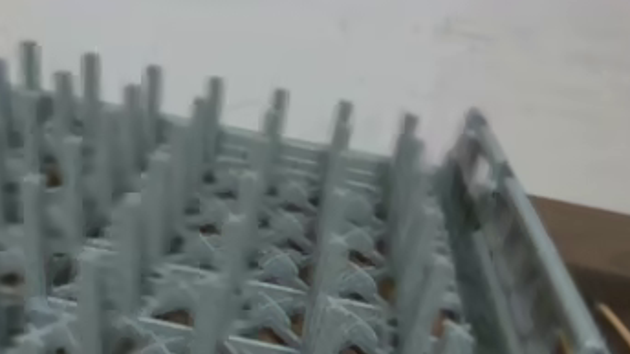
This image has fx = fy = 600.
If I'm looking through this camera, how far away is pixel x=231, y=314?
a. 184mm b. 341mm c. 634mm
b. 341mm
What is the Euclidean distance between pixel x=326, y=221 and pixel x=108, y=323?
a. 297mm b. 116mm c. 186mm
c. 186mm
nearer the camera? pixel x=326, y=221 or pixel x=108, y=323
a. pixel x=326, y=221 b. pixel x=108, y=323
b. pixel x=108, y=323
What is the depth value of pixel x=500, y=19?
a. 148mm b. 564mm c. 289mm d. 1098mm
b. 564mm
